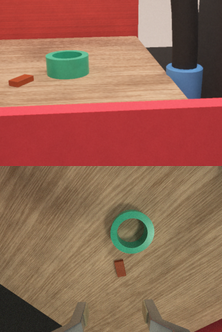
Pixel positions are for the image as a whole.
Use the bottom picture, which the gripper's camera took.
- How long would a straight line from the block located at (120, 268) to the point at (114, 323) be?
- 26.1 centimeters
- Tell me how far into the scene the block located at (120, 268) sits, measured from the camera.
- 39.5 centimeters
- please estimate depth for the point at (217, 254)
- 37.4 centimeters
- Judging from the image, how far is the point at (217, 254) from the point at (54, 289)?
- 53.9 centimeters
- For this image, determine the depth of the point at (114, 323).
- 50.6 centimeters
- Find the depth of the point at (54, 289).
- 46.1 centimeters
